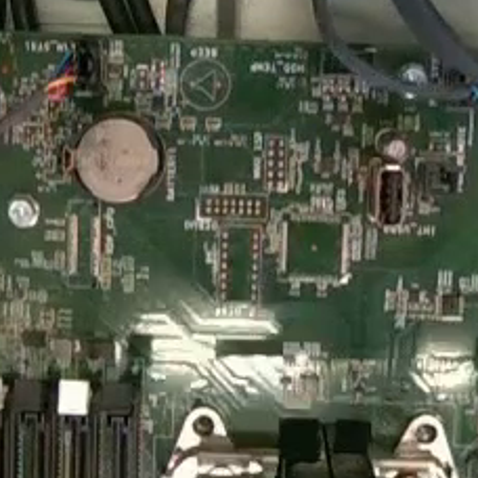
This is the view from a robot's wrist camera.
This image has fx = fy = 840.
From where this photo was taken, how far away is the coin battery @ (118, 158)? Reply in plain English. The z-distance from the camera to the coin battery @ (118, 158) is 0.199 m.
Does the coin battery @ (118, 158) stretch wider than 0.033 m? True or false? False.
